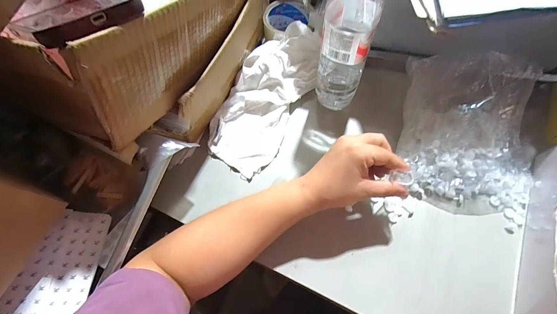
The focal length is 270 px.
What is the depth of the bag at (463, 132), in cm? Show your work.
Endpoints: (468, 54), (468, 214)
Actual size ≈ 20.9 cm
Size in the image = 214 − 54 = 160 px
Distance from the camera = focal length × actual size / size in the image = 270 × 20.9 / 160 = 35.3 cm
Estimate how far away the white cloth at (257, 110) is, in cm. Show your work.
Endpoints: (307, 26), (228, 166)
Actual size ≈ 25.5 cm
Size in the image = √((307 − 228)² + (166 − 26)²) = 161 px
Distance from the camera = focal length × actual size / size in the image = 270 × 25.5 / 161 = 42.8 cm
